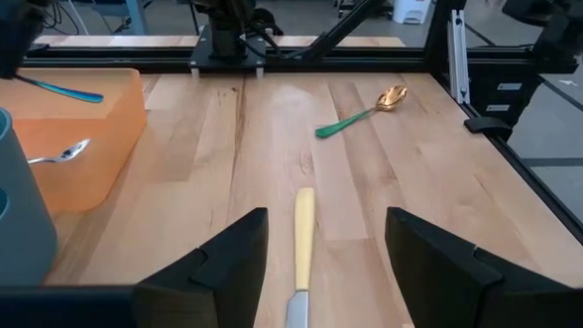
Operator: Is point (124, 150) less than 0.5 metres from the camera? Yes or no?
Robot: yes
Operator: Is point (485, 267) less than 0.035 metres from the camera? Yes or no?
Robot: no
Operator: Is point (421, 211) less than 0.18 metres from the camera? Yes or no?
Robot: no
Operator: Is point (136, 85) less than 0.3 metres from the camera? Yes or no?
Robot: no
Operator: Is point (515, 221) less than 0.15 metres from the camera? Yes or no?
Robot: no
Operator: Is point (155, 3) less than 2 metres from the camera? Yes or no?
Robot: no
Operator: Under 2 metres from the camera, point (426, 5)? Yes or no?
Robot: no
